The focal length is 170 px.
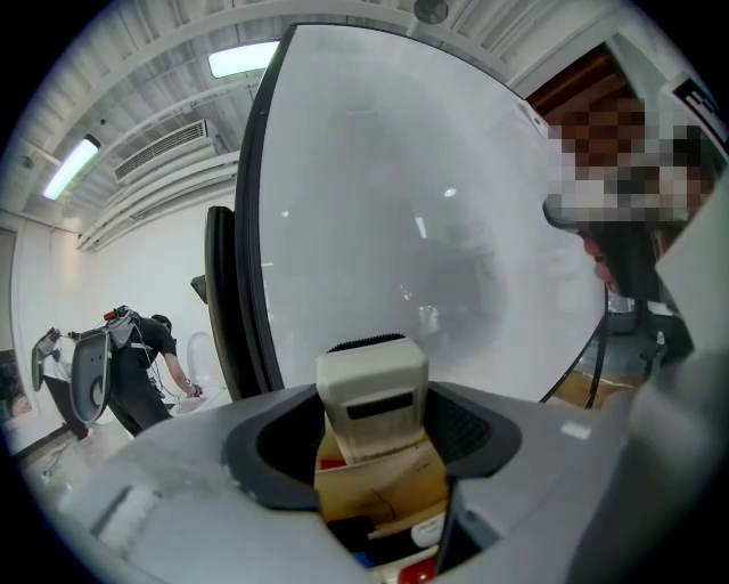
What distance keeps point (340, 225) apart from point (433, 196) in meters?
0.096

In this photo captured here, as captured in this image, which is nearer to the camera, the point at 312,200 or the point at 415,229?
the point at 312,200

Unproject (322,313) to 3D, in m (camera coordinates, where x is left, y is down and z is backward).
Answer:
(0.034, 0.015, -0.126)

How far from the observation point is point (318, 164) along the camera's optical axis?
119mm

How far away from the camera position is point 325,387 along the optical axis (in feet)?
0.259

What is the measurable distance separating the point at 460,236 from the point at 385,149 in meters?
0.111

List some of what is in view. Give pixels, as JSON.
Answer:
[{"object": "cream eraser", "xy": [371, 395]}, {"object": "person", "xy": [141, 364]}]

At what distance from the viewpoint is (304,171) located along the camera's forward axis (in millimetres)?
117

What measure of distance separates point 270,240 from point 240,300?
47mm

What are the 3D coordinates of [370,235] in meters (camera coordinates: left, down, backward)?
(-0.002, -0.046, -0.133)

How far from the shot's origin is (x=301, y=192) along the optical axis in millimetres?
117

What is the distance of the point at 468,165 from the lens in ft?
0.532

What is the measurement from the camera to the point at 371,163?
131 millimetres

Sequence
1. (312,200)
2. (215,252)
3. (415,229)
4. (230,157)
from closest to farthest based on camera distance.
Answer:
(215,252) < (312,200) < (415,229) < (230,157)

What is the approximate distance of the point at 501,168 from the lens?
18.1 centimetres

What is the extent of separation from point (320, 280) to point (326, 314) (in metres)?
0.026

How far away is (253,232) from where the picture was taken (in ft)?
0.350

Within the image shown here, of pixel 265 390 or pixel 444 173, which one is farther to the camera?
pixel 444 173
